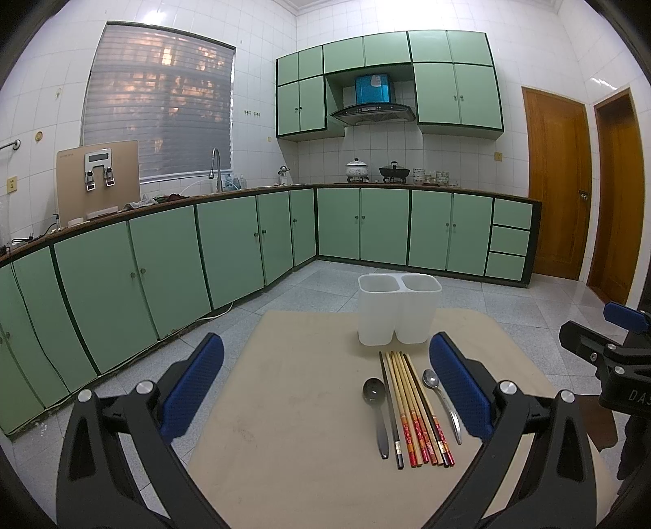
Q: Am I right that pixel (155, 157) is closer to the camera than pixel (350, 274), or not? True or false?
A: True
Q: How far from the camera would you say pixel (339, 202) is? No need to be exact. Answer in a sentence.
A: The estimated depth of pixel (339, 202) from the camera is 2.3 m.
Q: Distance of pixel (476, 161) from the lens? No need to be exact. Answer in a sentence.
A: From the lens, pixel (476, 161) is about 2.0 m away.
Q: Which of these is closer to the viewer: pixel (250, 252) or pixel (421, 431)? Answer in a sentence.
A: Comparing pixel (250, 252) and pixel (421, 431), the smaller distance from the camera belongs to pixel (421, 431).
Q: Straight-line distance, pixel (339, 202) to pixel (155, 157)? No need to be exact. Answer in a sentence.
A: Measured in 3D, the distance from pixel (339, 202) to pixel (155, 157) is 1.7 m.
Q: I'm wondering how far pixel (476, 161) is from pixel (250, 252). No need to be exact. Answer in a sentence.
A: The direct distance between pixel (250, 252) and pixel (476, 161) works out to 2.3 m.
